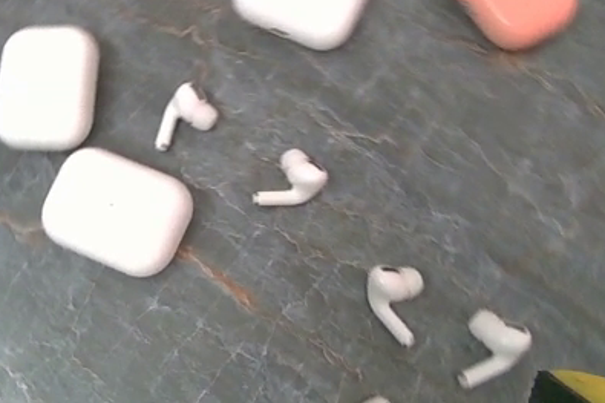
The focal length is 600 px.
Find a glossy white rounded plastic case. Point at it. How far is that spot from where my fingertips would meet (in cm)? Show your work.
Where the fingertips would meet: pixel (232, 399), depth ≈ 9.3 cm
Glossy white rounded plastic case: pixel (117, 210), depth ≈ 24.7 cm
Ahead = object depth − fingertip depth = 24.7 − 9.3 = 15.4 cm
Right of the fingertips ≈ -4.7 cm
Down from the fingertips ≈ -2.0 cm
Total distance = √(ahead² + right² + down²) = √(15.4² + (-4.7)² + (-2.0)²) = 16.2 cm
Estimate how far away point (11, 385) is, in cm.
24.3
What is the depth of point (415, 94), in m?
0.279
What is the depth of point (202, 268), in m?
0.256
